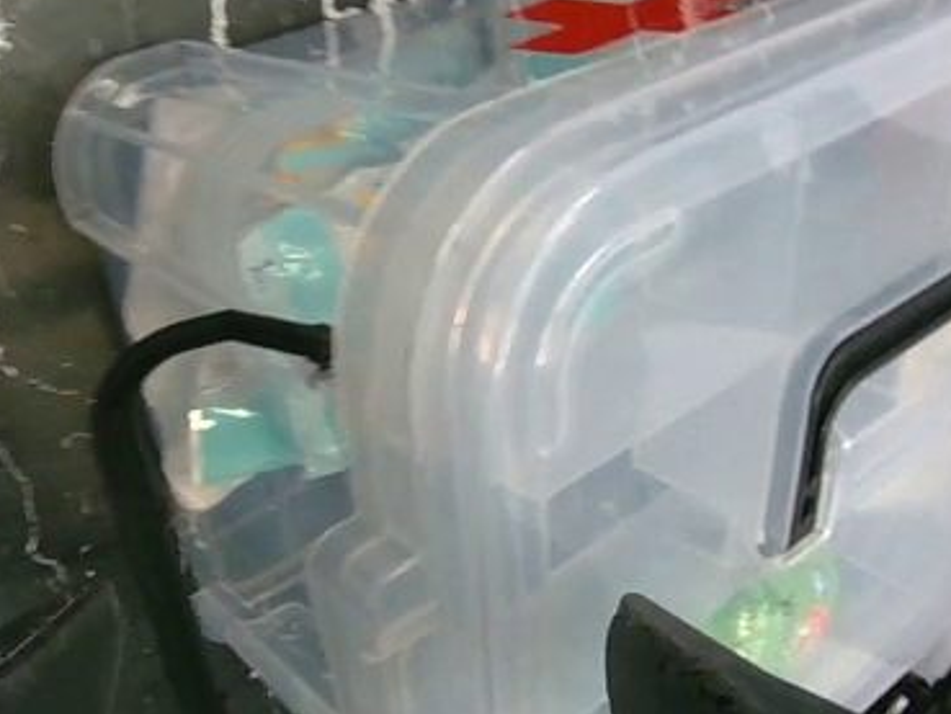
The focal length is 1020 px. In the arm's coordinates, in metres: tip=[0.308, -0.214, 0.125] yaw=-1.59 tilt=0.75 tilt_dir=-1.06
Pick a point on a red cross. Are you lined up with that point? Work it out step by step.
Red cross: pixel (588, 21)
Going straight down, the gripper lands at: (355, 607)
Gap right in the image ≈ 0.106 m
Gap up in the image ≈ 0.069 m
Image right, in the arm's axes = (cos(yaw), sin(yaw)) = (cos(-1.59), sin(-1.59)) = (-0.019, -1.000)
Image up, in the arm's axes = (-sin(yaw), cos(yaw)) = (1.000, -0.019)
Move = gap right × image right + gap up × image up = 0.106 × (-0.019, -1.000) + 0.069 × (1.000, -0.019) = (0.067, -0.107) m
Goal = tip + move = (0.308, -0.214) + (0.067, -0.107) = (0.375, -0.321) m
Length of the move = √(0.067² + (-0.107)²) = 0.126 m
Lined up (within 0.02 m)? 0.126 ≥ 0.02, so no
